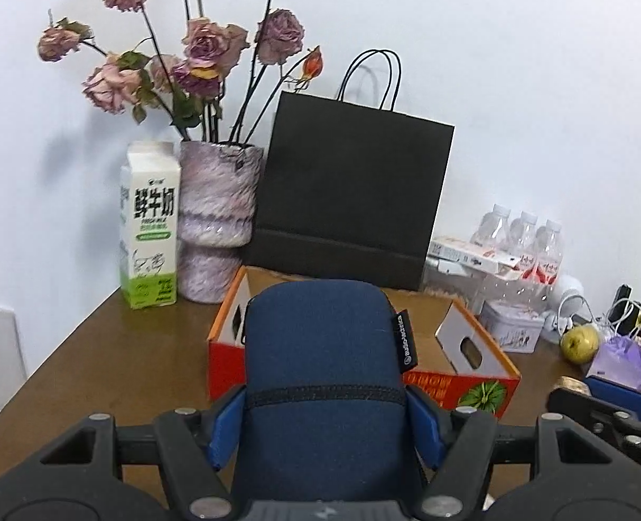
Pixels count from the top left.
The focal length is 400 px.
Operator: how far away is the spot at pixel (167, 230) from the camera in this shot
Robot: 52 cm
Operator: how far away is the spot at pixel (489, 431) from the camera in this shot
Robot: 9 cm
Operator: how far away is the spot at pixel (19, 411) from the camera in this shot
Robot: 28 cm
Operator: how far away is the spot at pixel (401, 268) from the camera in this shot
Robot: 58 cm
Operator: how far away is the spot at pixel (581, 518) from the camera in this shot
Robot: 4 cm
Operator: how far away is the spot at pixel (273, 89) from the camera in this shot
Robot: 60 cm
